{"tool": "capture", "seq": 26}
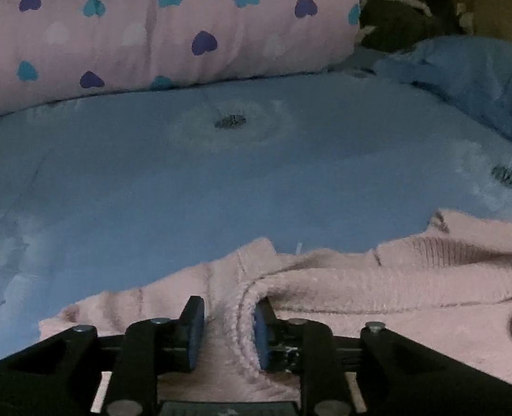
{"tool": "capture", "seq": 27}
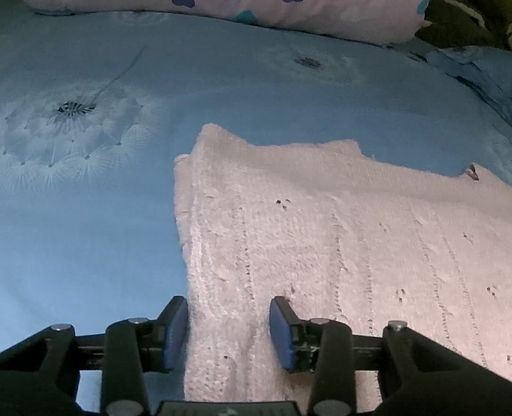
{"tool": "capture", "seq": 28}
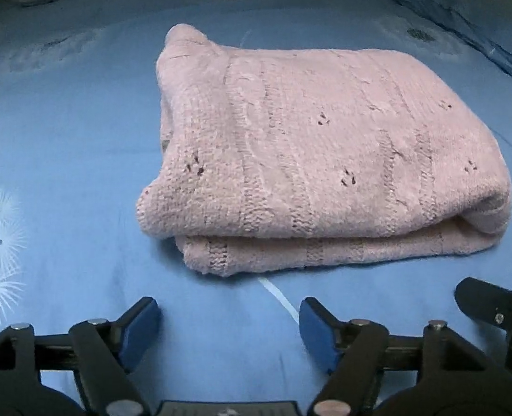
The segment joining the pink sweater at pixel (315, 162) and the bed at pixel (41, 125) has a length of 0.253m.
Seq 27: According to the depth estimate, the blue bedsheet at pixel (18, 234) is 0.189m from the camera.
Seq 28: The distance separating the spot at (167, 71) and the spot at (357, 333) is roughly 0.186m.
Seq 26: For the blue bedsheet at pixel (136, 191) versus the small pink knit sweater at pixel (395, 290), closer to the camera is the small pink knit sweater.
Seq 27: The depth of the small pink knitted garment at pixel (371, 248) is 0.193m.
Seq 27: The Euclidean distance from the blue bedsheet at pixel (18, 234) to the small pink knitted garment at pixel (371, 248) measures 0.218m.
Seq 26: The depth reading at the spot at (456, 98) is 0.535m.
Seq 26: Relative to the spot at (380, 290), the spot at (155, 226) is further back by 0.101m.
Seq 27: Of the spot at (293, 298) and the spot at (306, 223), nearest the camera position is the spot at (293, 298).
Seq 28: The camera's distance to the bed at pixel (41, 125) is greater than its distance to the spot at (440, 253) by 0.087m.
